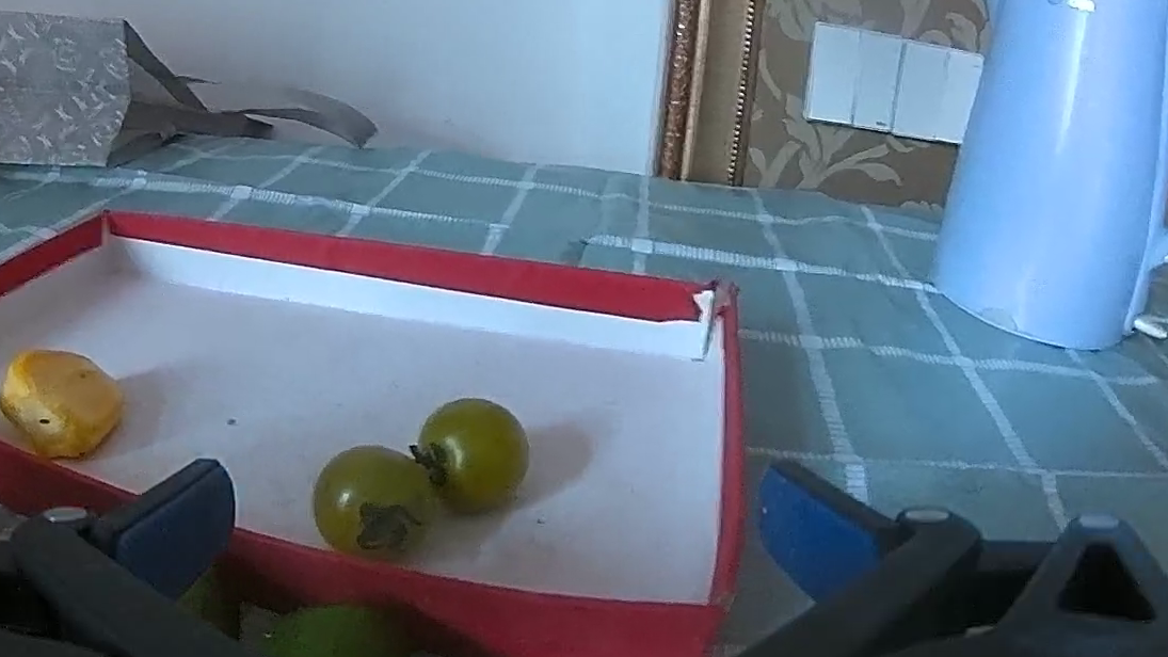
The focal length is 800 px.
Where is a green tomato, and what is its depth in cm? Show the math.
Location: (475, 451)
Edges: (444, 405), (508, 501)
Size in the image = sqrt((508 - 444)^2 + (501 - 405)^2) = 115 px
Real size ≈ 3.5 cm
Depth = focal length * real size / size in the image = 800 * 3.5 / 115 = 24.3 cm
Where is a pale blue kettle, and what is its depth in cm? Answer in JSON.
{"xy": [1055, 235], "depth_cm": 37.8}
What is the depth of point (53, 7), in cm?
84.6
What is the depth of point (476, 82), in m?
0.803
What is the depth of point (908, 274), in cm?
47.1
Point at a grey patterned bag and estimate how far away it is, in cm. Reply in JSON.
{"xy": [18, 85], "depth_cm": 54.9}
